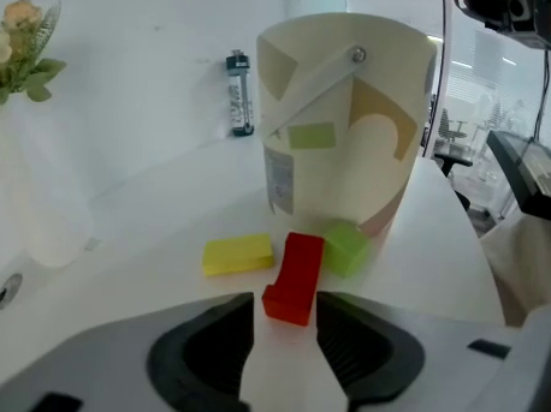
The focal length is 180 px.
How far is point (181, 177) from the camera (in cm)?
31.4
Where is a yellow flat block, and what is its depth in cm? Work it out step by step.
Location: (236, 256)
Opposite edges: (202, 260), (273, 250)
Size in the image = sqrt((273 - 202)**2 + (260 - 250)**2) = 72 px
Real size ~ 6.1 cm
Distance from the camera = focal length * real size / size in the image = 180 * 6.1 / 72 = 15.2 cm
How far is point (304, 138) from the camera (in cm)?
13.3
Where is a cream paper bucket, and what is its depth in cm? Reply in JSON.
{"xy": [343, 129], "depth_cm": 11.7}
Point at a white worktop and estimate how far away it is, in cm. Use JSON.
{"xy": [140, 249], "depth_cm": 17.1}
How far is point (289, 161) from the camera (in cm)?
15.3
